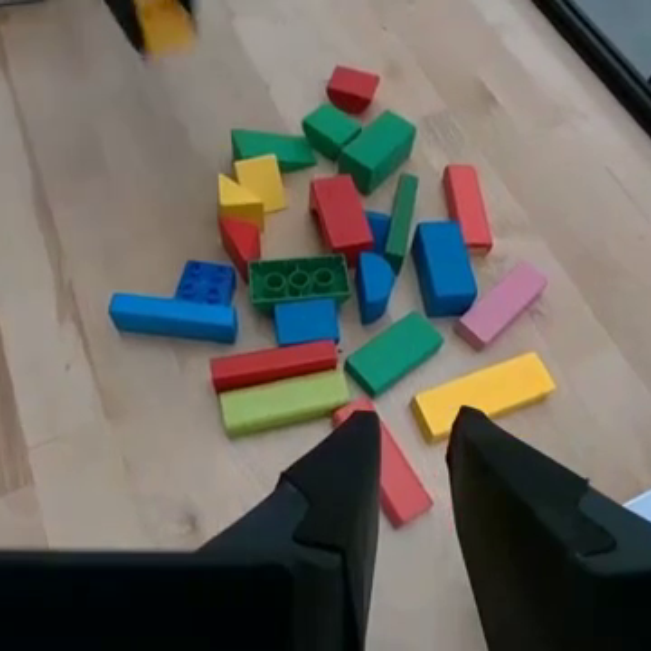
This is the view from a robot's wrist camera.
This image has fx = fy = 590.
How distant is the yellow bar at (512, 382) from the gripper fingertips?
27.7 cm.
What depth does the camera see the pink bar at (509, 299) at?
40.3 cm.
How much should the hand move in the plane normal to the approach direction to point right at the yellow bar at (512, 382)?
8.3 cm right / 10.8 cm down.
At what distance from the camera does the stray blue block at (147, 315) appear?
35.5 cm.
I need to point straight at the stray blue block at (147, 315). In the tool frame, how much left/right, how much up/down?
14.3 cm left / 6.2 cm down.
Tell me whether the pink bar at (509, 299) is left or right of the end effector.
Right.
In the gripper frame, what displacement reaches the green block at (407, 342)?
1.7 cm right / 8.6 cm down / 25.5 cm forward.
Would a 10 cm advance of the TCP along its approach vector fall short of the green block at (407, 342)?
Yes.
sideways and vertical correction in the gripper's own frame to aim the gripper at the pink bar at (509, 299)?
8.8 cm right / 6.7 cm down.
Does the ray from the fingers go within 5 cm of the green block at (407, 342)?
No.
